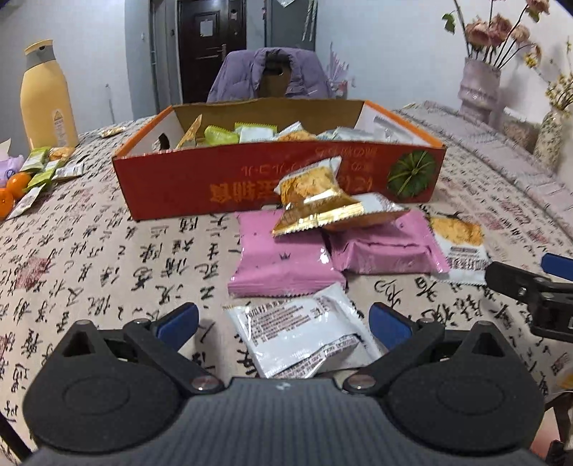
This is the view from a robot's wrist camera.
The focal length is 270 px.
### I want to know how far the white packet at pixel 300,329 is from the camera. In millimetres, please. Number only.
131

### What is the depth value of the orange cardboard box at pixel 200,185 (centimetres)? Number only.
22.4

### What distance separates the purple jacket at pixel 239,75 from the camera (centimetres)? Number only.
105.8

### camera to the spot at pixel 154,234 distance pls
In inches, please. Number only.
8.8

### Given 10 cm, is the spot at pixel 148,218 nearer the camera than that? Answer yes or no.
No

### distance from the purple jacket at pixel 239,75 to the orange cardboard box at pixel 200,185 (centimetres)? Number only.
110.3

